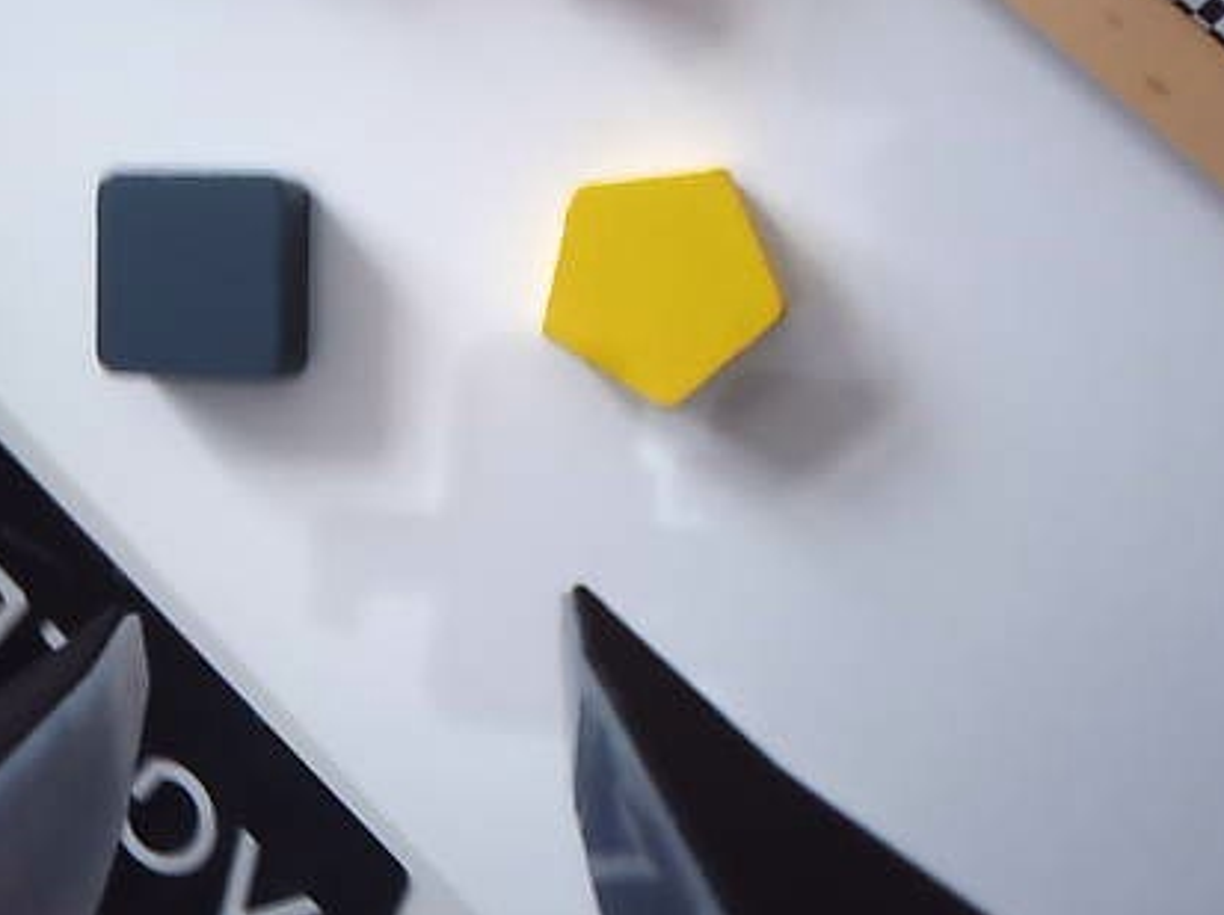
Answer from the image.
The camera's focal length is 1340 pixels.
is the cube at 197,253 thinner than 20mm across
no
Checking: how far is the cube at 197,253 from my camera right now? Reply in plain English.
The cube at 197,253 sits 215mm from the camera.
